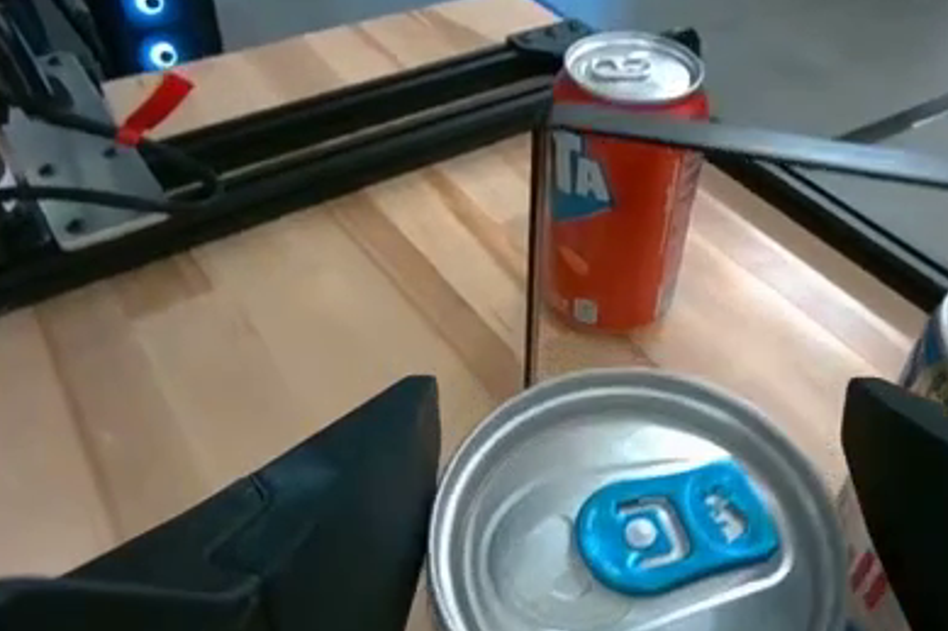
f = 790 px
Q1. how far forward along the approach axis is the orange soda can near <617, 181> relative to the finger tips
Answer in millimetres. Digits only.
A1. 205

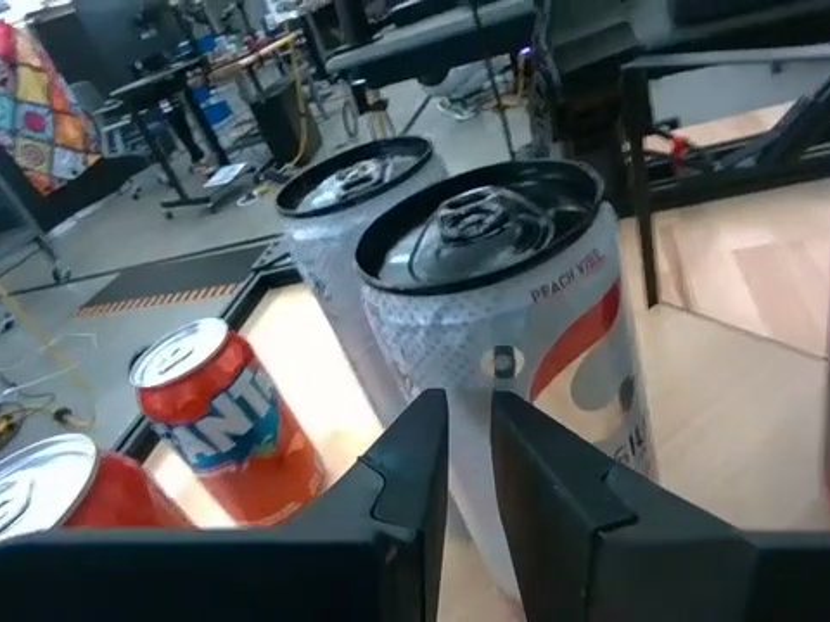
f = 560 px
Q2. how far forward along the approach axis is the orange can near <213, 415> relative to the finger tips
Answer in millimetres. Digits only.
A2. 152

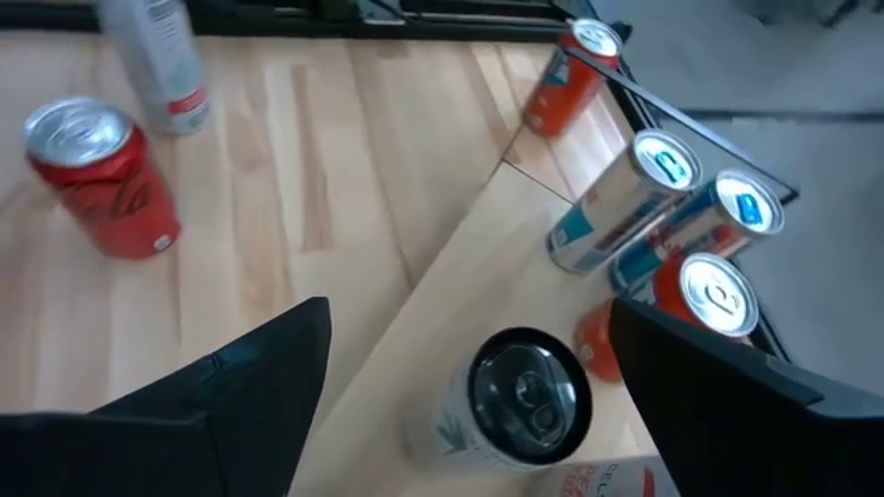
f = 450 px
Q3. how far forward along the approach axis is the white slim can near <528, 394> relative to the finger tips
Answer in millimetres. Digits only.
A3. 53

